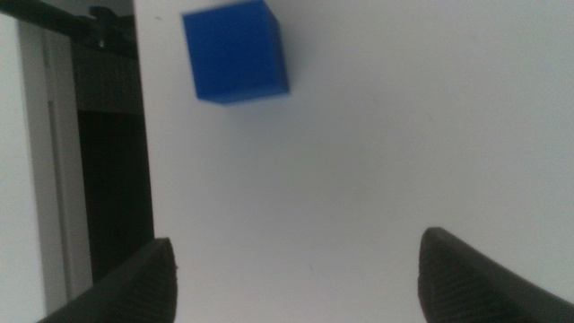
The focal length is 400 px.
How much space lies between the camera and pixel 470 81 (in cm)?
26.0

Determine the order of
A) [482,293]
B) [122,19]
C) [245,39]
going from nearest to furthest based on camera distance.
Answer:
[482,293] < [245,39] < [122,19]

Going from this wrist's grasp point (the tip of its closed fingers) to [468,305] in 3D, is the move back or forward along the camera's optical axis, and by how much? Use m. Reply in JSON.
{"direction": "back", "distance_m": 0.028}

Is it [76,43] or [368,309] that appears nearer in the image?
[368,309]

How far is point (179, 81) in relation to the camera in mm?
294

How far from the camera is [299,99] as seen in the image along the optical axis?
0.28 meters

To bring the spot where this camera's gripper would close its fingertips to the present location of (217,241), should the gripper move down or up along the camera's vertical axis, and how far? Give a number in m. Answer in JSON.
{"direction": "down", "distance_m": 0.028}

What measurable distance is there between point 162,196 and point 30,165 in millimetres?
101

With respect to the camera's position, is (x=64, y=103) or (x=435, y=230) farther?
(x=64, y=103)

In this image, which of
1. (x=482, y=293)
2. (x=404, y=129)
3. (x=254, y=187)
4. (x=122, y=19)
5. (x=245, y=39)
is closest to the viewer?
(x=482, y=293)

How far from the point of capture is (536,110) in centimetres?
25.4

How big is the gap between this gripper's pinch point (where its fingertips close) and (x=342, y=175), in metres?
0.16

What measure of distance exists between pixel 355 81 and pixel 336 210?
0.09 metres

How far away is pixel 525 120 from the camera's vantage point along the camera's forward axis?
0.839 feet

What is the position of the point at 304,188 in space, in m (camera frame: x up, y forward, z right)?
(-0.018, 0.283, 0.009)

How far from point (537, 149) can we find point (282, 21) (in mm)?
185

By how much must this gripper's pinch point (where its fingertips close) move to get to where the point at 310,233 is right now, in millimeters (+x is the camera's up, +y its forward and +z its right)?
(-21, 165, 10)

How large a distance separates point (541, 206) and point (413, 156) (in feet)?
0.28

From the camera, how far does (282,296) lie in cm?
29.0

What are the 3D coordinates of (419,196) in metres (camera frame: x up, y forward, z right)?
(-0.022, 0.270, 0.085)

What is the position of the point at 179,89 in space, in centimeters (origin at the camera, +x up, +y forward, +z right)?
(5.4, 29.4, -8.1)

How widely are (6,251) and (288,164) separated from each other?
8.85 inches

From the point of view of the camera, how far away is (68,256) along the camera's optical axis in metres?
0.34

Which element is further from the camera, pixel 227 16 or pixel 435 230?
pixel 227 16

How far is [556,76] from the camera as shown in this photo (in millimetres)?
251

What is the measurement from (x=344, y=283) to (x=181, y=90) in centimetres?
17.9

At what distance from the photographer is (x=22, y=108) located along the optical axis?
30.4cm
